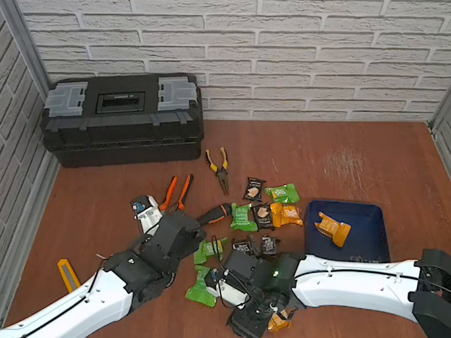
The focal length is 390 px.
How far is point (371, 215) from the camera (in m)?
0.997
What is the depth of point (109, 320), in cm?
54.9
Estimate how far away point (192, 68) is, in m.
1.123
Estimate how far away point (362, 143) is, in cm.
119.4
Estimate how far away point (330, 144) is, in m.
1.185
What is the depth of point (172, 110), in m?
1.008
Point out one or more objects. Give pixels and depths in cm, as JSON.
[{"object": "black plastic toolbox", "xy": [111, 119], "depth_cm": 98.9}, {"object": "yellow handled pliers", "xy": [226, 162], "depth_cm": 111.5}]
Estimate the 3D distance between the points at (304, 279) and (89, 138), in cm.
66.8
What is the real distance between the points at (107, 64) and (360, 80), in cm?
73.3
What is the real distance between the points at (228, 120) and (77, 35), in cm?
49.6
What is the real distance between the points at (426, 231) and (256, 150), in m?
0.500
